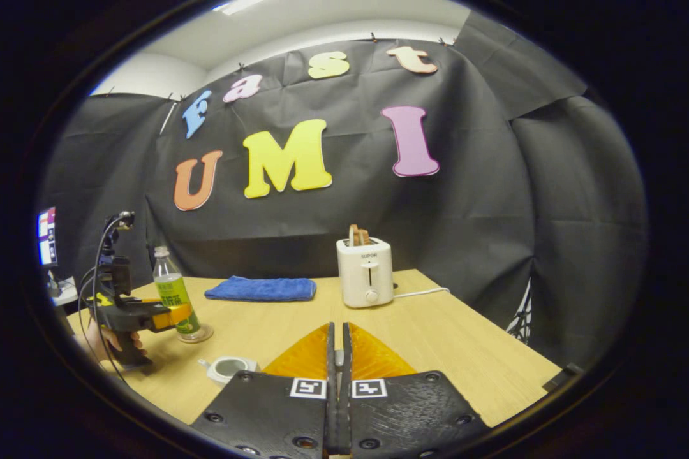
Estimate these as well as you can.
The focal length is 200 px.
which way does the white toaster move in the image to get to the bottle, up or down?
down
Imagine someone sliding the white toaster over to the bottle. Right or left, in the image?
left
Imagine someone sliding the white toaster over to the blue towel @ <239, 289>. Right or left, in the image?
left
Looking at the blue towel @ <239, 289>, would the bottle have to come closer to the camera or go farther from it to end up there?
farther
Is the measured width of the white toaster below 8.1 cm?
No.
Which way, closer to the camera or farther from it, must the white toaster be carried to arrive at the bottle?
closer
